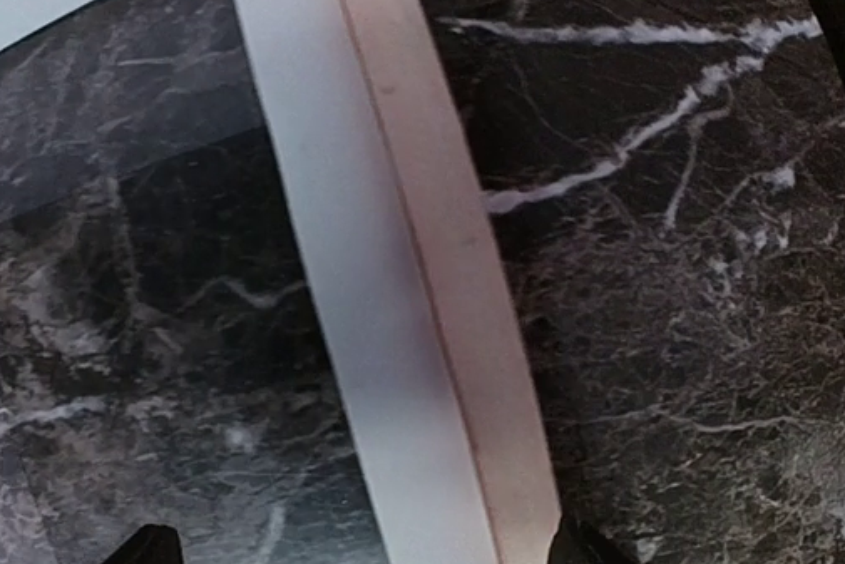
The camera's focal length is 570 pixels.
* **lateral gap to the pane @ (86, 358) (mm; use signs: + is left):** 76
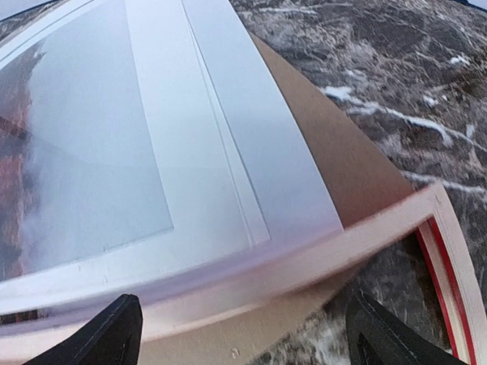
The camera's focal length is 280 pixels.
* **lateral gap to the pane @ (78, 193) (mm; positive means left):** 114
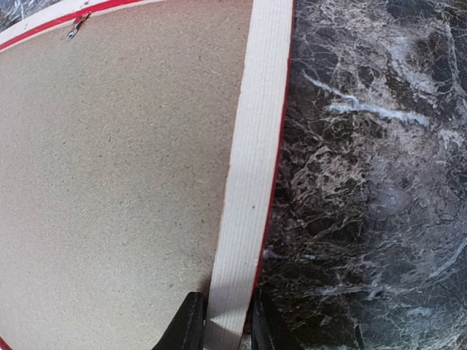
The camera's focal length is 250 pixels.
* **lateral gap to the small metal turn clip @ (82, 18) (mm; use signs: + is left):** 99
